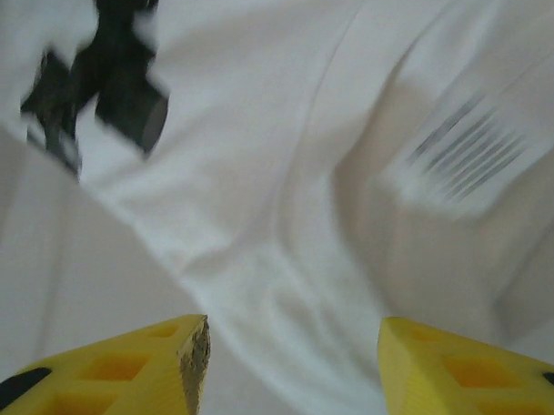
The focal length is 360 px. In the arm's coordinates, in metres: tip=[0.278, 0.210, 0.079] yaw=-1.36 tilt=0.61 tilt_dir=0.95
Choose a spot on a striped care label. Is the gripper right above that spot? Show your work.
Striped care label: pixel (464, 154)
Where the gripper would land: (355, 282)
Offset right in the image ≈ 0.040 m
Offset up in the image ≈ 0.052 m
Image right, in the arm's axes = (cos(yaw), sin(yaw)) = (cos(-1.36), sin(-1.36)) = (0.209, -0.978)
Image up, in the arm's axes = (-sin(yaw), cos(yaw)) = (0.978, 0.209)
Move = offset right × image right + offset up × image up = 0.040 × (0.209, -0.978) + 0.052 × (0.978, 0.209) = (0.059, -0.028) m
New position = tip + move = (0.278, 0.210) + (0.059, -0.028) = (0.337, 0.182) m
Distance to move = √(0.059² + (-0.028)²) = 0.065 m
Lined up (within 0.02 m)? 0.065 ≥ 0.02, so no
